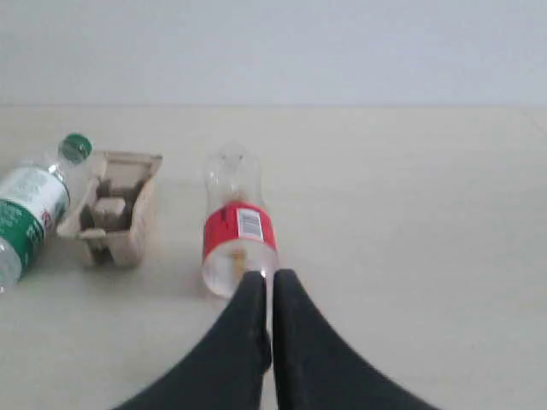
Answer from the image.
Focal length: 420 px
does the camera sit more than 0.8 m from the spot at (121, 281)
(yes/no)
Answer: No
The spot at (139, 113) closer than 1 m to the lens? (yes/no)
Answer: Yes
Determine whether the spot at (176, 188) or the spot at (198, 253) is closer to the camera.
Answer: The spot at (198, 253)
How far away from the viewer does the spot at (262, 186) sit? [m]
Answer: About 0.486 m
